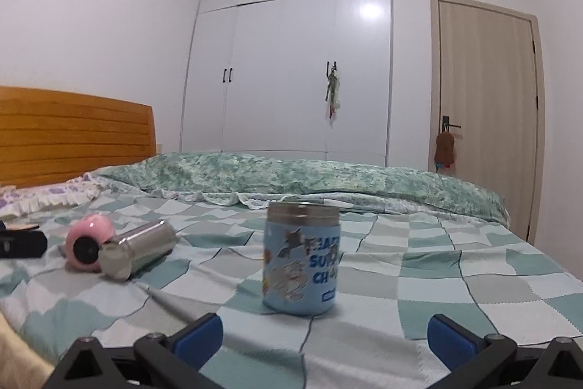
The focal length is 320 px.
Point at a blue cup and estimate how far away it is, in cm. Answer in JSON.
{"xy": [301, 264], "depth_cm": 30.1}
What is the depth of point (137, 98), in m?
1.80
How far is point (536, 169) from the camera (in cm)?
195.0
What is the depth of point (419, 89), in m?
2.00
